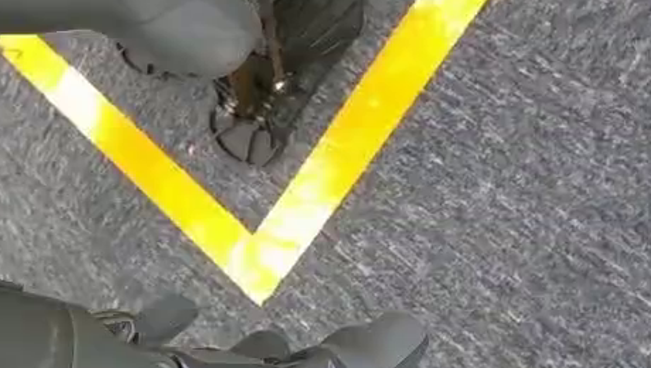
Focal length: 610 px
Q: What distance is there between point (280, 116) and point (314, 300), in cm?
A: Somewhere around 21.0 centimetres.
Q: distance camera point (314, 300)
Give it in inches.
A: Point (314, 300) sits about 27.1 inches away.
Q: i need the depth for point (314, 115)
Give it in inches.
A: Approximately 27.2 inches.
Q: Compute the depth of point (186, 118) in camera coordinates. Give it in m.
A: 0.758 metres or so.
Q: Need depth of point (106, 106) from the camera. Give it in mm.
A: Depth: 809 millimetres.
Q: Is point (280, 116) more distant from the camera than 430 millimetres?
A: Yes
